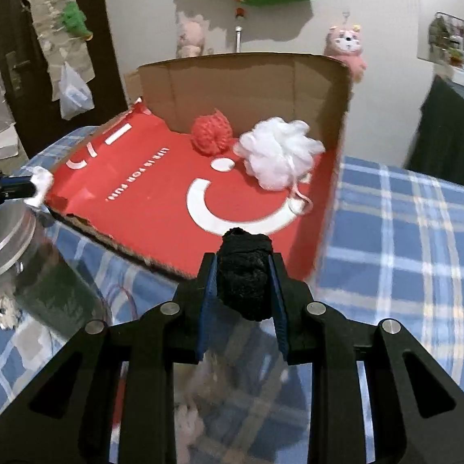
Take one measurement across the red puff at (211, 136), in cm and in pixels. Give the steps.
True size: about 6.2 cm
Edges: (202, 116), (220, 153)
Size in the image = sqrt((220 - 202)^2 + (153 - 116)^2) = 41 px
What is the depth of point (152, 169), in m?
0.360
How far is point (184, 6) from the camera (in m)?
1.022
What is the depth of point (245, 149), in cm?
29.8
